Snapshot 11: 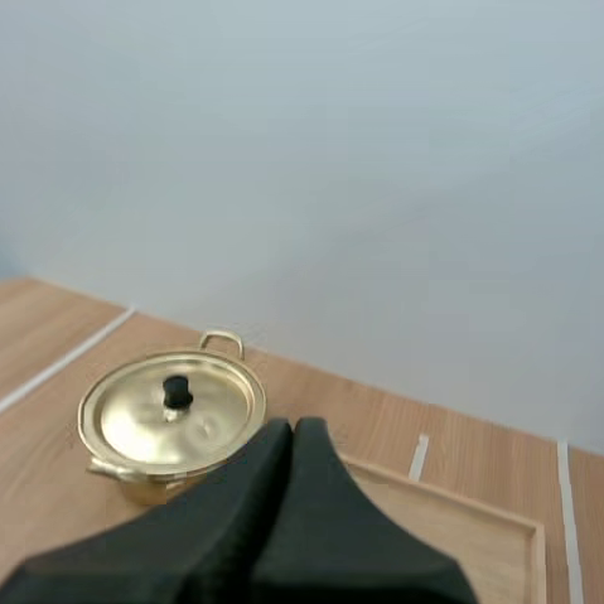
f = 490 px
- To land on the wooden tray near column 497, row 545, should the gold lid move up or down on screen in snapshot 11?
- down
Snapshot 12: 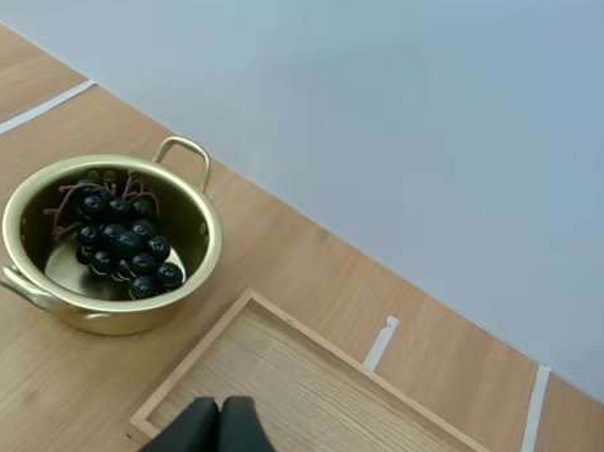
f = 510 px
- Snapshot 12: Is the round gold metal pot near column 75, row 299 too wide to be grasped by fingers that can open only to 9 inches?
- no
